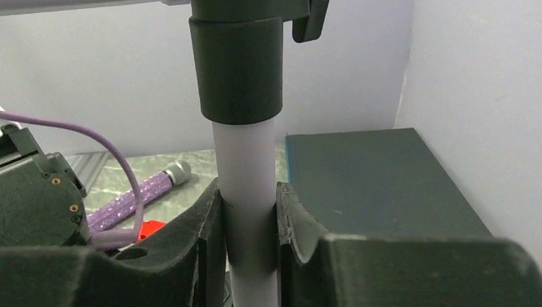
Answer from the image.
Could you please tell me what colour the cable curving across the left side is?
The cable is purple.
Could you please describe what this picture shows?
A dark gripper is positioned around a pale upright pole with a black fitting, with several other objects and plain pale walls behind it.
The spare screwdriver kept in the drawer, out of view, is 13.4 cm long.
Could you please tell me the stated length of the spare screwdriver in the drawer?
The spare screwdriver is 13.4 cm long.
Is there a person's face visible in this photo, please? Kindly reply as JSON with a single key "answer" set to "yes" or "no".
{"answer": "no"}
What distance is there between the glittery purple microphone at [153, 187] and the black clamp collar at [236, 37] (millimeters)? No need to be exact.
approx. 651mm
